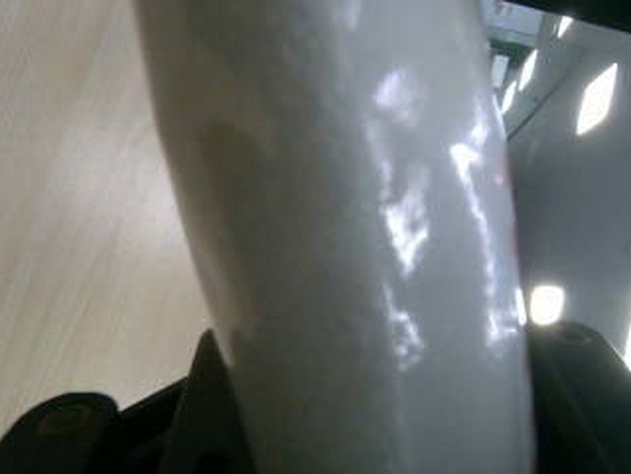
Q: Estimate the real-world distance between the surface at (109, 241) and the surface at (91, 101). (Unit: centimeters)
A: About 9.0 centimeters
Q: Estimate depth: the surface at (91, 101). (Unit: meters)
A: About 0.229 meters
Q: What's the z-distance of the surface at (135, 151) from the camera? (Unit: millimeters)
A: About 279 millimeters
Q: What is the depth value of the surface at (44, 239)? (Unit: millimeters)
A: About 223 millimeters
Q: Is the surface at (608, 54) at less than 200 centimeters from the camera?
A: No
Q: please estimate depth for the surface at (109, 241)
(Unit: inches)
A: About 11.0 inches
